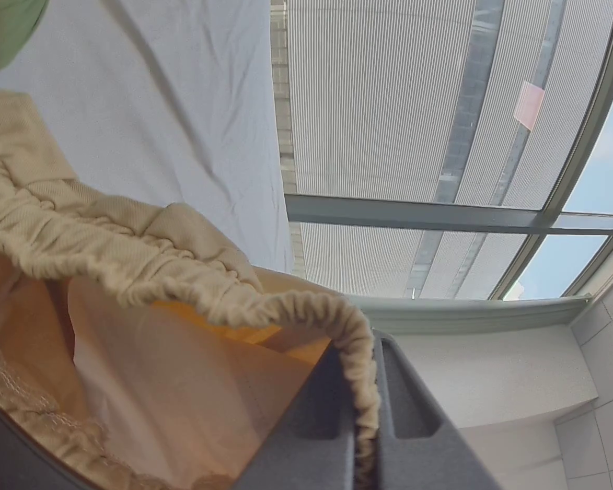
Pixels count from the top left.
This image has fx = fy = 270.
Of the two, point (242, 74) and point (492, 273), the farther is point (492, 273).
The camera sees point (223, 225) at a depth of 0.77 metres.
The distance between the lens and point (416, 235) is 1.51 metres.
